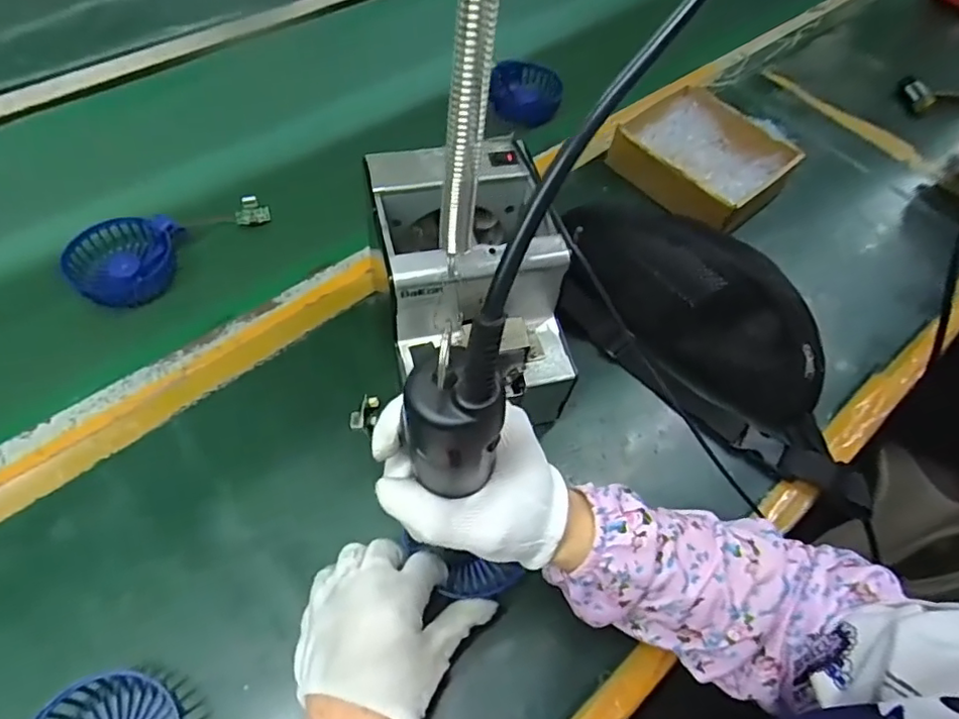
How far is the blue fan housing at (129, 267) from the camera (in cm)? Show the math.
Endpoints: (60, 261), (177, 261)
Physical size: about 10.7 cm
Size in pixels = 177 - 60 = 117 px
Focal length: about 590 px
Depth = focal length * physical size / size in pixels = 590 * 10.7 / 117 = 54.0 cm
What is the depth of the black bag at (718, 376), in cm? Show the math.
Endpoints: (566, 272), (872, 507)
Physical size: about 33.6 cm
Size in pixels = sqrt((872 - 566)^2 + (507 - 272)^2) = 386 px
Depth = focal length * physical size / size in pixels = 590 * 33.6 / 386 = 51.4 cm
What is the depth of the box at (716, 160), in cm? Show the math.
Endpoints: (634, 116), (768, 203)
Physical size: about 17.4 cm
Size in pixels = sqrt((768 - 634)^2 + (203 - 116)^2) = 160 px
Depth = focal length * physical size / size in pixels = 590 * 17.4 / 160 = 64.2 cm
